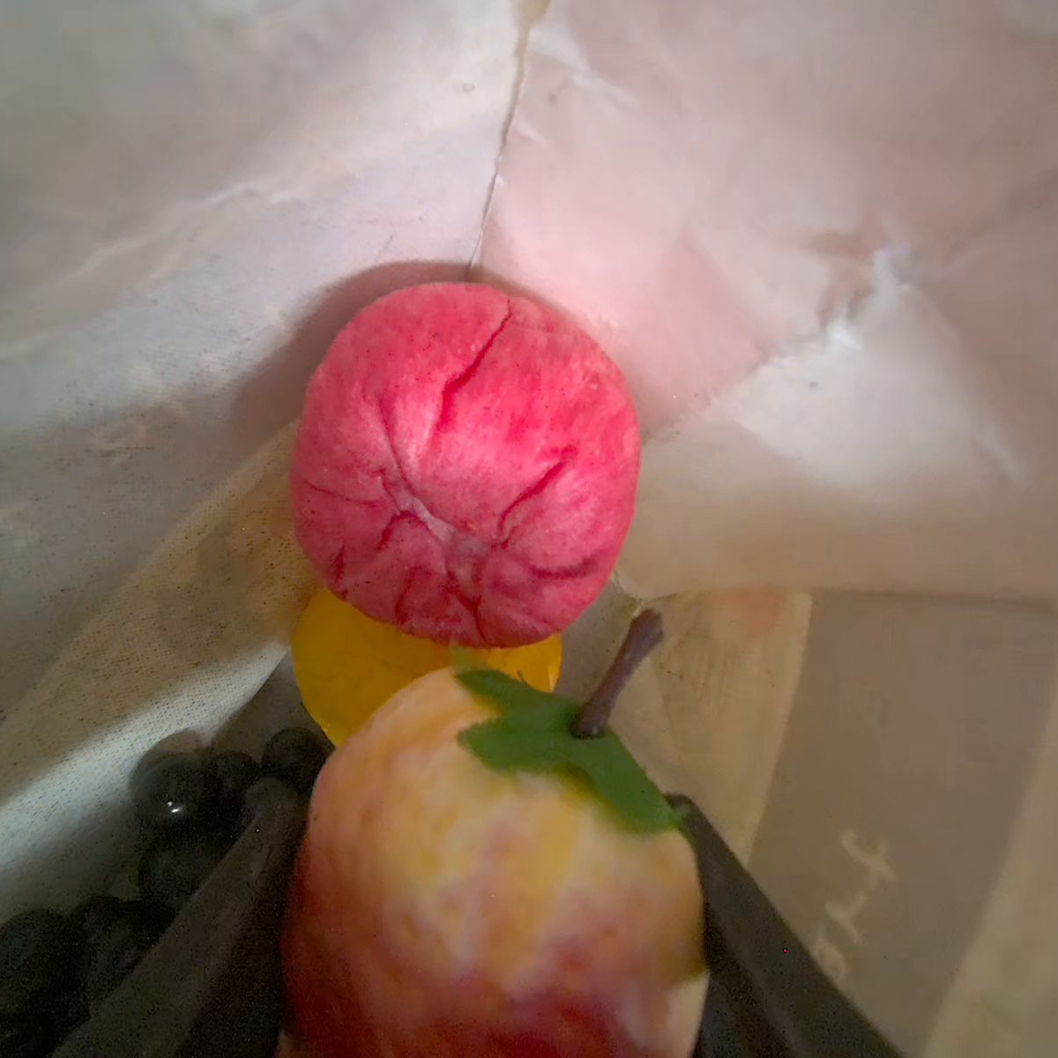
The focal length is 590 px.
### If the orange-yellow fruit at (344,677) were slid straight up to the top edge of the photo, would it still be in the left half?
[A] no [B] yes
[B] yes

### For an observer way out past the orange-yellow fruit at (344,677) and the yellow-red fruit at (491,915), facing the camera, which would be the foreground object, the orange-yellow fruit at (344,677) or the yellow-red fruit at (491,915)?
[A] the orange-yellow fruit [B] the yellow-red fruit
[A] the orange-yellow fruit

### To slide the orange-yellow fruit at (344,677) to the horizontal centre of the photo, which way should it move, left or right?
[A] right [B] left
[A] right

